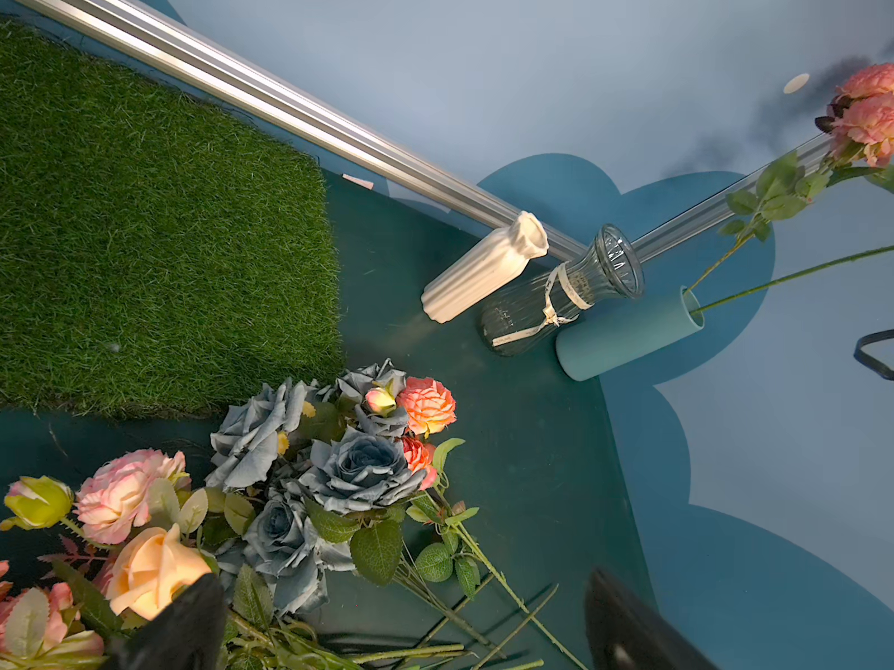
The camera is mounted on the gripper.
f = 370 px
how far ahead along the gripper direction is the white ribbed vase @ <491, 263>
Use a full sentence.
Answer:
The along-axis distance from the fingertips to the white ribbed vase @ <491, 263> works out to 38.2cm.
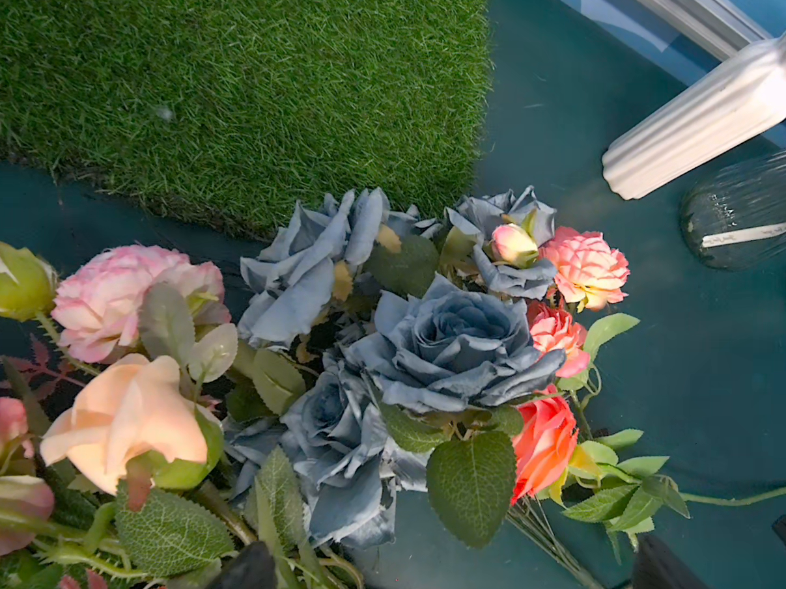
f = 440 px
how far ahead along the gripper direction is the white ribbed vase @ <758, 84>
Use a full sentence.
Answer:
The along-axis distance from the fingertips to the white ribbed vase @ <758, 84> works out to 27.0cm.
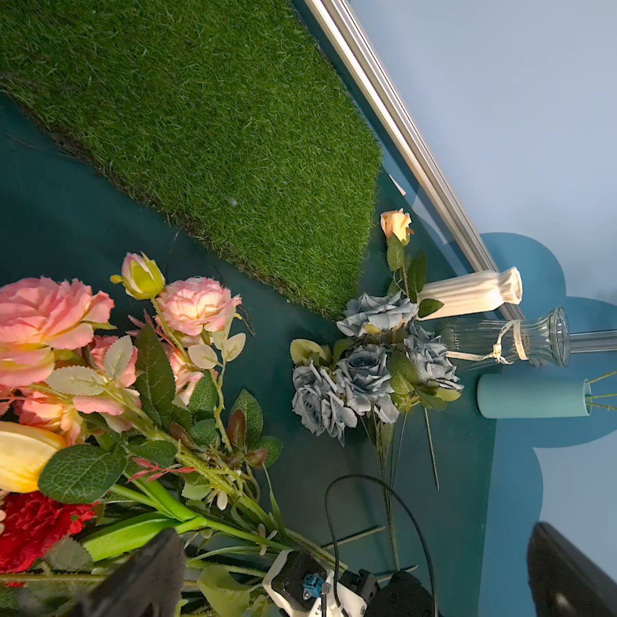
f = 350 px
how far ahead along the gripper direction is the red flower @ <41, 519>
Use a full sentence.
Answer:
The along-axis distance from the fingertips to the red flower @ <41, 519> works out to 7.0cm.
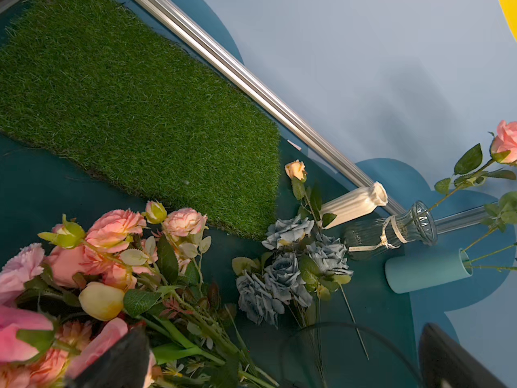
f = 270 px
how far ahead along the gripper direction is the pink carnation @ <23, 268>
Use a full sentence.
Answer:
The along-axis distance from the fingertips to the pink carnation @ <23, 268> works out to 10.0cm.
